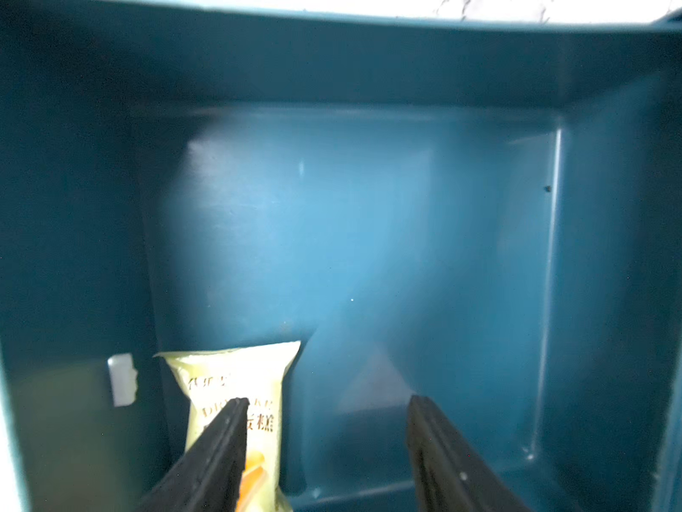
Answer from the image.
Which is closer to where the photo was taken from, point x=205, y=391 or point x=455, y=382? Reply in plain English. Should be point x=205, y=391.
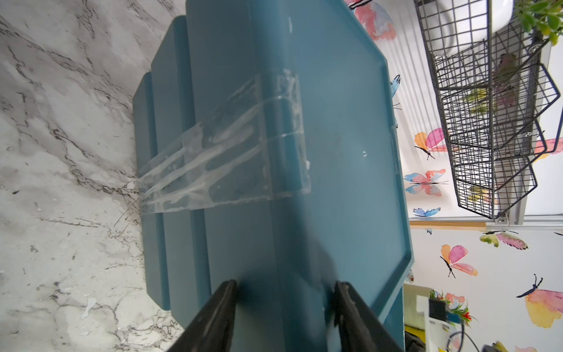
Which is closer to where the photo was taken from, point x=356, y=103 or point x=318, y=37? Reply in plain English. Should be point x=318, y=37.
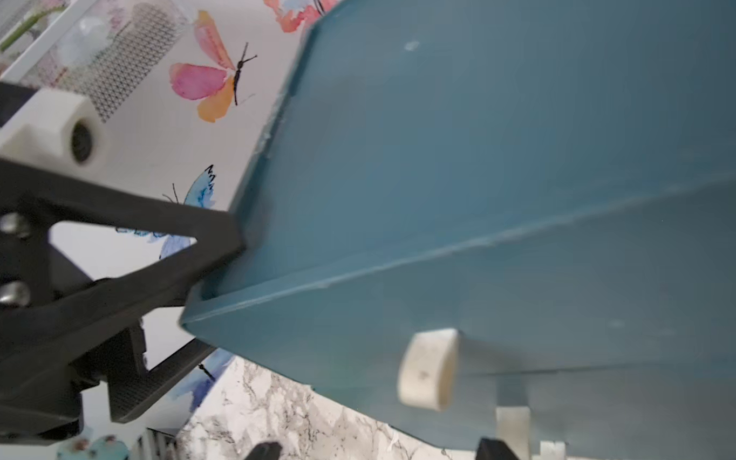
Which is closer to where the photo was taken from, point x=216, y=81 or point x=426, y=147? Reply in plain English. Should be point x=426, y=147.
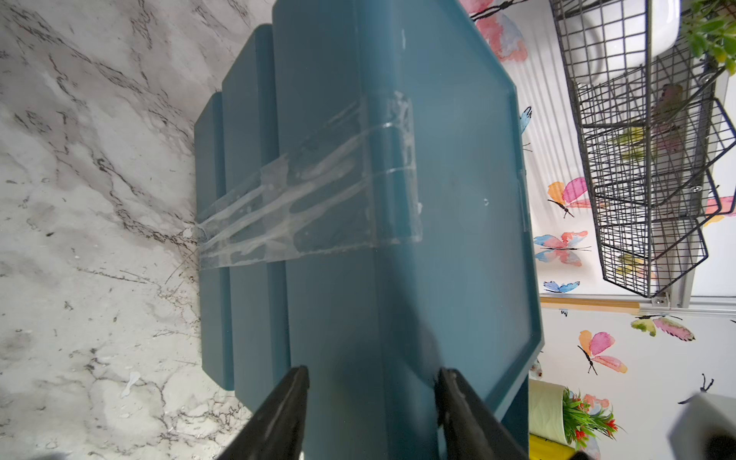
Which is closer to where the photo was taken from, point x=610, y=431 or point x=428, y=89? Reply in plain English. Should be point x=428, y=89.
